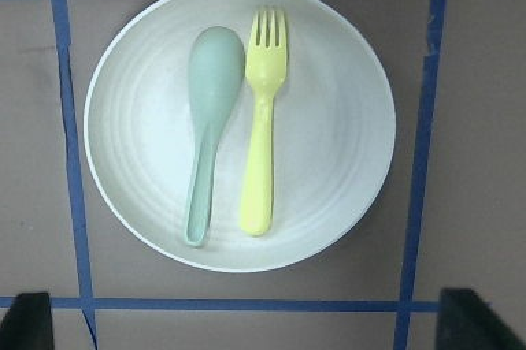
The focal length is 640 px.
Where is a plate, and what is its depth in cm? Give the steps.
Pixel: (333, 104)
Edge pixels: (84, 125), (395, 125)
Size in pixels = 395 - 84 = 311 px
True size ≈ 19.9 cm
Depth = focal length * true size / size in pixels = 640 * 19.9 / 311 = 41.0 cm
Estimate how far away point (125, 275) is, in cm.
48.4
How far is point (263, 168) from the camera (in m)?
0.431
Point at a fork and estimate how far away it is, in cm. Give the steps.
Pixel: (266, 49)
Edge pixels: (260, 234), (268, 7)
Size in pixels = sqrt((268 - 260)^2 + (234 - 7)^2) = 227 px
True size ≈ 15.5 cm
Depth = focal length * true size / size in pixels = 640 * 15.5 / 227 = 43.7 cm
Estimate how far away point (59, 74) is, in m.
0.430
